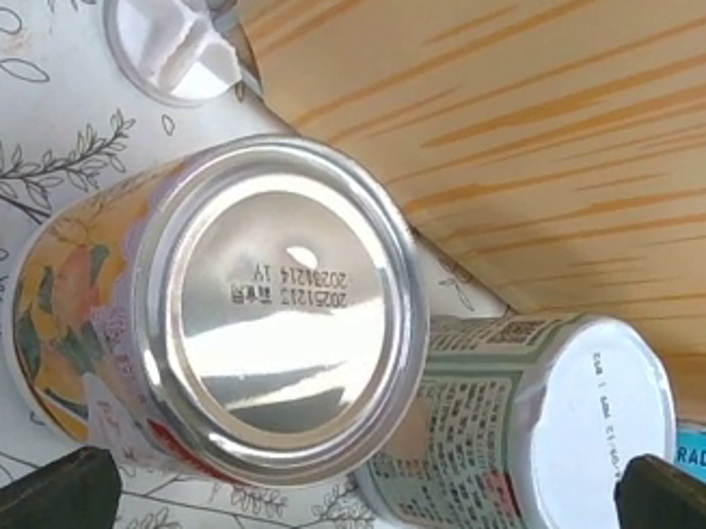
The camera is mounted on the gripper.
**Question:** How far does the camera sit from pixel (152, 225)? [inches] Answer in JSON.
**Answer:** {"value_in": 5.4}

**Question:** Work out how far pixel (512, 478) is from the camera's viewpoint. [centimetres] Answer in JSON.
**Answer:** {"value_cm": 19.7}

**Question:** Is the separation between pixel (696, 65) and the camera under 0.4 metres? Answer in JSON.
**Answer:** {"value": true}

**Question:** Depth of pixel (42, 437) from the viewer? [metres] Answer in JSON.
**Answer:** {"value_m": 0.195}

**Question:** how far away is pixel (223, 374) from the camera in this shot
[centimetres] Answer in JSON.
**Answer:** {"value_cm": 14.2}

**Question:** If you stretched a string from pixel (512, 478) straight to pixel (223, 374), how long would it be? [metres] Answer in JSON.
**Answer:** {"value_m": 0.088}

